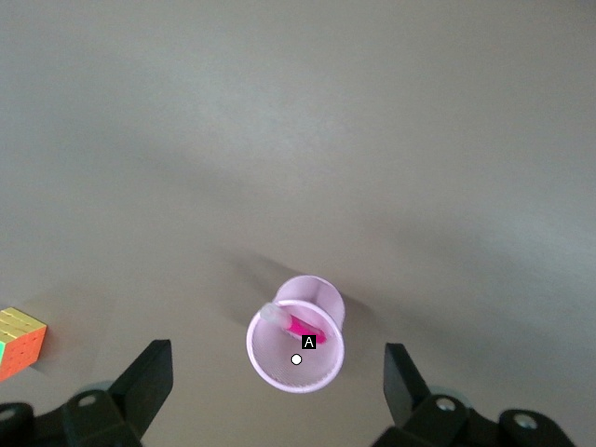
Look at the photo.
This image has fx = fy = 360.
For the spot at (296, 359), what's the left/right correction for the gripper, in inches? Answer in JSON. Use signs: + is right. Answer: {"right_in": 0.2}
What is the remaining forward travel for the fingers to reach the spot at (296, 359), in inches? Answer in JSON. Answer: {"answer_in": 8.3}
